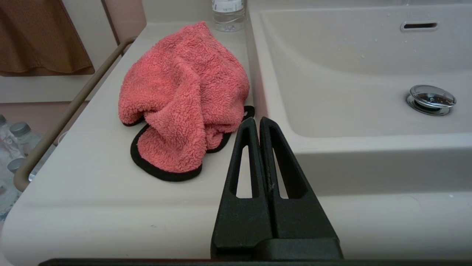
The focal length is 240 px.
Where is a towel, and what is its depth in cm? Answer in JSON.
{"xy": [186, 85], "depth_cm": 21.5}
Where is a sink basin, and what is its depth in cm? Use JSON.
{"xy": [340, 62], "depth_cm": 46.5}
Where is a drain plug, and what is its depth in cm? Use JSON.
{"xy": [430, 100], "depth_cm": 39.8}
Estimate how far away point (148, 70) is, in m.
0.251
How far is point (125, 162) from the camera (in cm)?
23.6
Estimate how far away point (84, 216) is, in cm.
19.0
